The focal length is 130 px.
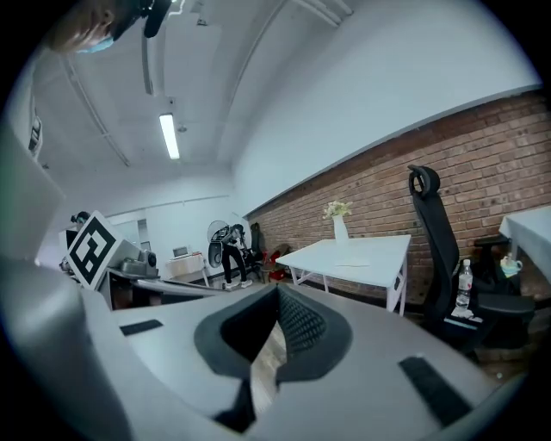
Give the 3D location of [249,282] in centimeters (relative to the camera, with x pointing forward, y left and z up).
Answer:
(246.3, 55.5, -128.9)

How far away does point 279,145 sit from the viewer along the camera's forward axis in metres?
1.618

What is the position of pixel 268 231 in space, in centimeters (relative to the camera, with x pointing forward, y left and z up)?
(262.0, 16.8, -25.0)

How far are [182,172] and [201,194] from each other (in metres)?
0.865

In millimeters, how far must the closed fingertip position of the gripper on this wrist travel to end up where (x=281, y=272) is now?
2432

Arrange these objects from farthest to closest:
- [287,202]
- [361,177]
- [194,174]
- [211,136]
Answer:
[194,174] > [211,136] > [287,202] > [361,177]

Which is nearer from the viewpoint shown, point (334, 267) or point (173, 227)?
point (334, 267)

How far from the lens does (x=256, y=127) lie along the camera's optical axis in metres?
2.036

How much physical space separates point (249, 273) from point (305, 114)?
10.027 feet

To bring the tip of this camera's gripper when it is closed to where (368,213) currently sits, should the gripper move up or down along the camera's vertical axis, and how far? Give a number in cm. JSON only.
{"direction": "up", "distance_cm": 10.3}

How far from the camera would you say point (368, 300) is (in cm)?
102.7

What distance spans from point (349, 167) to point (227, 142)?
2.828 m

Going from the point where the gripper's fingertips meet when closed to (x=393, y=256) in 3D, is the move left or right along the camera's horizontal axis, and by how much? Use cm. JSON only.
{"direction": "right", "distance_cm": 55.4}

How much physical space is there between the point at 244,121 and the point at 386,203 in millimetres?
2727

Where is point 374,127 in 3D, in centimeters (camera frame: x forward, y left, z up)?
(67.2, -70.0, 65.4)

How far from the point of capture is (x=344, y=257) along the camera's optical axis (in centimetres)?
66.9

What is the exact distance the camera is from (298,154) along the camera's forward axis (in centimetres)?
136.9

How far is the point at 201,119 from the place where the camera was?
73.27 inches

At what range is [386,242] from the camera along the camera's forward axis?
0.661m

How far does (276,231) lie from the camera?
2.328m

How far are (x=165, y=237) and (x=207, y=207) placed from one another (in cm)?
134.1

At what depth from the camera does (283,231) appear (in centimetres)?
213.4

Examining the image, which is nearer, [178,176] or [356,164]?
[356,164]

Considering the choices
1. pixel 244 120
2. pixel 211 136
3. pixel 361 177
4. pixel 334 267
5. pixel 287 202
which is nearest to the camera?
pixel 334 267

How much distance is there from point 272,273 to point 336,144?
2.231m

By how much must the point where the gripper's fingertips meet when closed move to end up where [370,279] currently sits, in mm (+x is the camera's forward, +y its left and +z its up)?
(270, -341, -162)

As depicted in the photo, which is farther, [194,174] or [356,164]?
[194,174]
